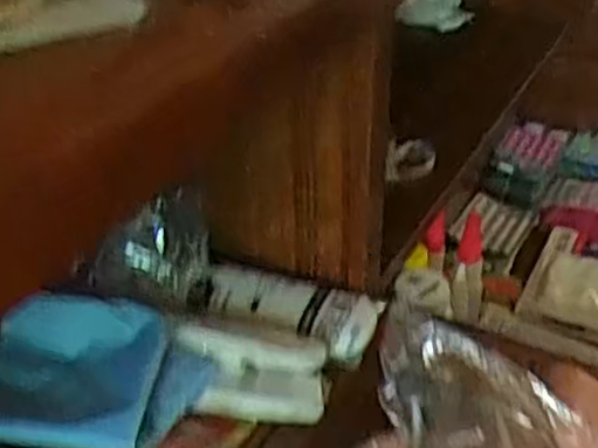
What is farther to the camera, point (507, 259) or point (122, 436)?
point (507, 259)

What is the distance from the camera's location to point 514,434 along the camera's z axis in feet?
0.779

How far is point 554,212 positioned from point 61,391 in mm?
556

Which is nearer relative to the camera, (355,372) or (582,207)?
(355,372)

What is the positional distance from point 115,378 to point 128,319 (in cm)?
3.8

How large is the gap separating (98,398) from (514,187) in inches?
21.27

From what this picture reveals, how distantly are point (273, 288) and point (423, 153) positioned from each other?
0.207 meters

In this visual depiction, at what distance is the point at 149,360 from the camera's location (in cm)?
43.9

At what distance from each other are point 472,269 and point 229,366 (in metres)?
0.281

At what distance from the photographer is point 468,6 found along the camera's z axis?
0.963m

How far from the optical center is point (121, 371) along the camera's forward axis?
1.433 ft

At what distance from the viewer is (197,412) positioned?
1.449 ft

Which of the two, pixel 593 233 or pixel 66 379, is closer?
pixel 66 379

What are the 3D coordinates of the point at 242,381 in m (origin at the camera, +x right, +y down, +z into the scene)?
(-0.029, 0.081, 0.451)

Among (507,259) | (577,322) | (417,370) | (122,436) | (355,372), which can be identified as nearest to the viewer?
(417,370)

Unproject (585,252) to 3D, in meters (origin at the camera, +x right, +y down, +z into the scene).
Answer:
(0.257, 0.024, 0.772)

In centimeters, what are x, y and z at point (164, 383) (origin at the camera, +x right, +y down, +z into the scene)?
(-6.5, 7.8, 43.3)

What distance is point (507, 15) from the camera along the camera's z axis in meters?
1.031

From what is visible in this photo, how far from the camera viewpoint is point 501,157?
2.783ft

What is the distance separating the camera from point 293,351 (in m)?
0.465

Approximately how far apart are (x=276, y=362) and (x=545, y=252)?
408mm

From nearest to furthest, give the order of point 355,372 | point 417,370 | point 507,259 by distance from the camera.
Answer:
point 417,370, point 355,372, point 507,259

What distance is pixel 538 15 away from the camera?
1.061 meters
